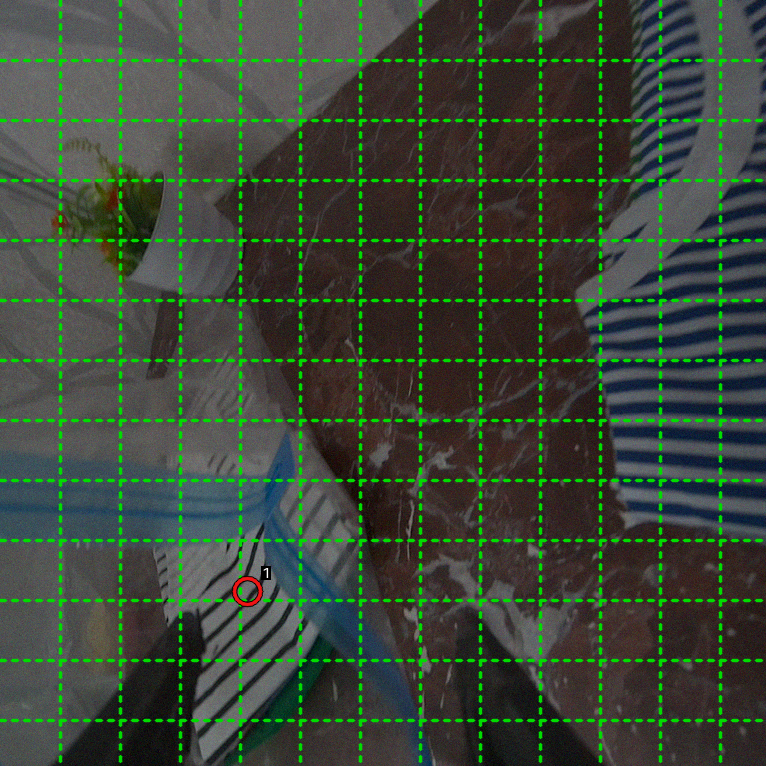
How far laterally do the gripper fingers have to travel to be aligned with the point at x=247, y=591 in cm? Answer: left: 6.1
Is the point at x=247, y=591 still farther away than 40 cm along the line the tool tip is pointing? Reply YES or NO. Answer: NO.
